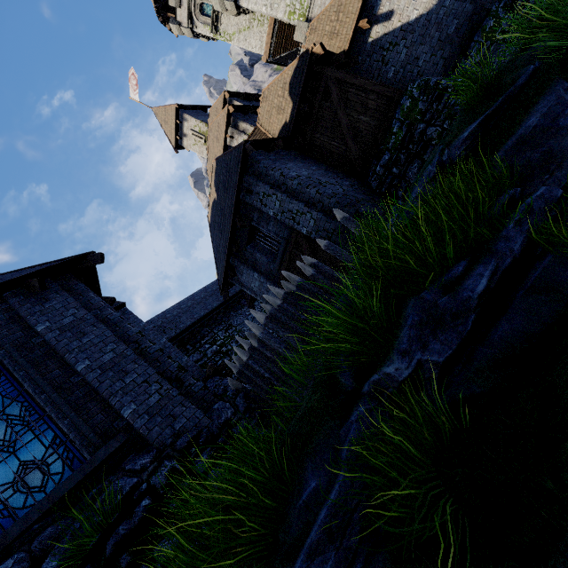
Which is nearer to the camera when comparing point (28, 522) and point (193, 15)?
point (28, 522)

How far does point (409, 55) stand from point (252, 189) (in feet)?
27.5

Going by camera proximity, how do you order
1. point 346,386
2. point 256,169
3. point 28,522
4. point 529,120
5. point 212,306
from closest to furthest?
point 346,386
point 529,120
point 28,522
point 256,169
point 212,306

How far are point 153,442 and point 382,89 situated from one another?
12013mm

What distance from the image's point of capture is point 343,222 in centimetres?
702

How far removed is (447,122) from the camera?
8531 mm

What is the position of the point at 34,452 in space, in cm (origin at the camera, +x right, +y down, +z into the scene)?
(-456, 307, 518)

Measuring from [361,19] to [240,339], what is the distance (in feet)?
45.2

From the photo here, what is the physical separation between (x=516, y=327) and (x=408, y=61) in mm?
13286

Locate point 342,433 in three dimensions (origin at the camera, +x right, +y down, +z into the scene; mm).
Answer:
(500, 1287, 2443)

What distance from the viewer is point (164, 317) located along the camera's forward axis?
22500mm

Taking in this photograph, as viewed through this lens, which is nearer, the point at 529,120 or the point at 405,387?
the point at 405,387

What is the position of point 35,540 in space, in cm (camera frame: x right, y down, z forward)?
(-352, 363, 402)

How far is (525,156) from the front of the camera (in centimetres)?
354

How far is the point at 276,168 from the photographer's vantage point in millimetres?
10086

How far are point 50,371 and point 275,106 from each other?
1272 cm

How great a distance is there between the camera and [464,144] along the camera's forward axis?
4688 mm

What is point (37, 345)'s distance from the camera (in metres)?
6.30

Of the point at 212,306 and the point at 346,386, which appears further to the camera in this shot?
the point at 212,306

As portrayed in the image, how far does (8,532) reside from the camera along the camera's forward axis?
4.04 m

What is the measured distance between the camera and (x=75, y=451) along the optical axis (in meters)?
5.35

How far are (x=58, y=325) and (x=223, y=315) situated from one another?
60.2ft

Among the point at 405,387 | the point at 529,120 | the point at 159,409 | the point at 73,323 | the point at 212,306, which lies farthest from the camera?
the point at 212,306
